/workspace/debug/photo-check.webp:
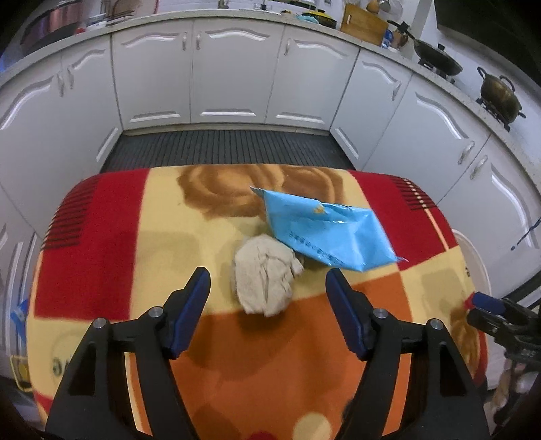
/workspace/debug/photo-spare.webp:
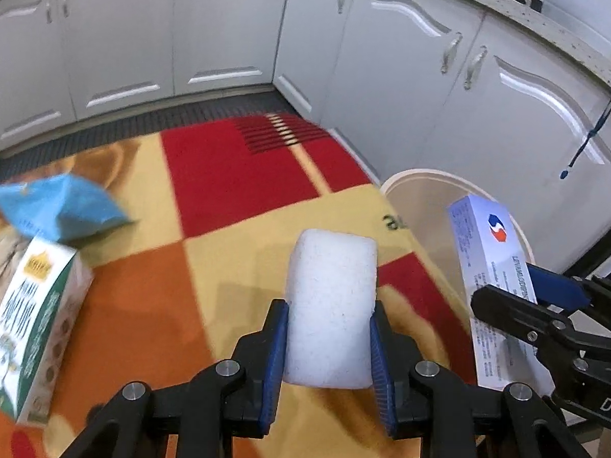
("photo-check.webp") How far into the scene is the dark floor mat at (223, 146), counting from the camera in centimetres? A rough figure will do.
110 cm
